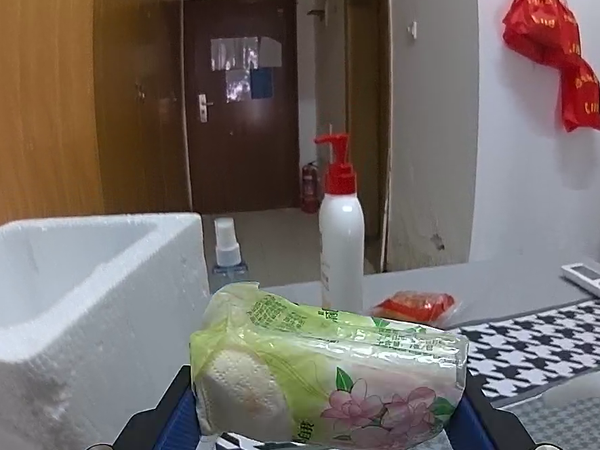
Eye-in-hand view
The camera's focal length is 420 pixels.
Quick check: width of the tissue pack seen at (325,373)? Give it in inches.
approx. 1.5 in
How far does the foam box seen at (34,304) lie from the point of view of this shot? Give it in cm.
approx. 26.0 cm
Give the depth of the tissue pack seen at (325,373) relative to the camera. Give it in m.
approx. 0.102 m
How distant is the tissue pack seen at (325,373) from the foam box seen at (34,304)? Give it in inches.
approx. 10.6 in
